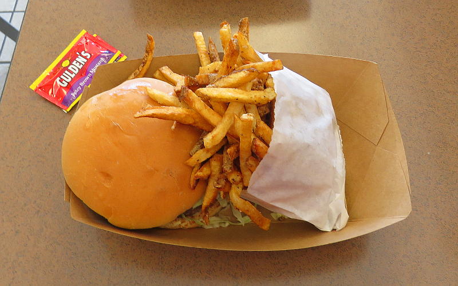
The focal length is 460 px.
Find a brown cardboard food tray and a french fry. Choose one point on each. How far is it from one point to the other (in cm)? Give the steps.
Brown cardboard food tray: at (360, 153), depth ≈ 37.2 cm
French fry: at (237, 95), depth ≈ 30.4 cm
Offset in the image plane ≈ 10.9 cm
Depth offset = 37.2 − 30.4 = 6.8 cm
Distance = √(offset in the image plane² + depth offset²) = √(10.9² + 6.8²) = 12.8 cm
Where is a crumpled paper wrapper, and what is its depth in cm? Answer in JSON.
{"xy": [303, 156], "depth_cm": 31.9}
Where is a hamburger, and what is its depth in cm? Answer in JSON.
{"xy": [129, 159], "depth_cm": 32.3}
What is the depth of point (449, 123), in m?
0.395
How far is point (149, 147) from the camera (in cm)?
32.7
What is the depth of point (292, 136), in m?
0.314
